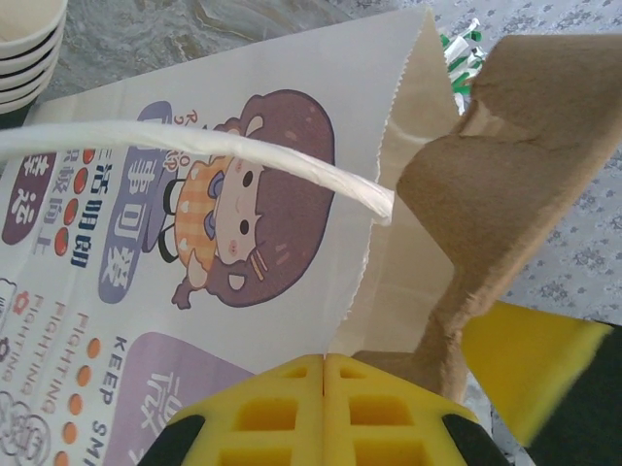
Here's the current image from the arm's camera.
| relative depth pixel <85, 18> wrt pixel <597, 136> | 27.8 cm |
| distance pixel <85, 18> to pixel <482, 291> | 43.7 cm |
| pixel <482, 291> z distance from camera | 9.5 cm |
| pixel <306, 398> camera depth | 6.9 cm |
